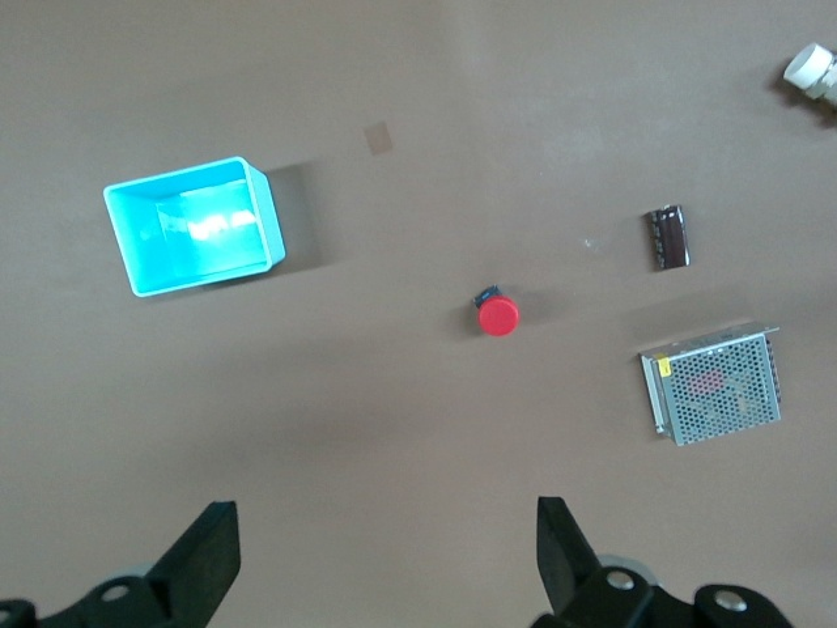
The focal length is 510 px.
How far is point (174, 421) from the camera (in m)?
0.596
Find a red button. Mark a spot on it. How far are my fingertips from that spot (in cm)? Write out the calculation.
Where the fingertips would meet: pixel (390, 511), depth ≈ 16.4 cm
Red button: pixel (498, 314), depth ≈ 48.1 cm
Ahead = object depth - fingertip depth = 48.1 - 16.4 = 31.7 cm
Right of the fingertips ≈ 8.3 cm
Down from the fingertips ≈ -6.7 cm
Distance = √(ahead² + right² + down²) = √(31.7² + 8.3² + (-6.7)²) = 33.4 cm
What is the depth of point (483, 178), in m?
0.530
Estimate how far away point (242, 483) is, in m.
0.607
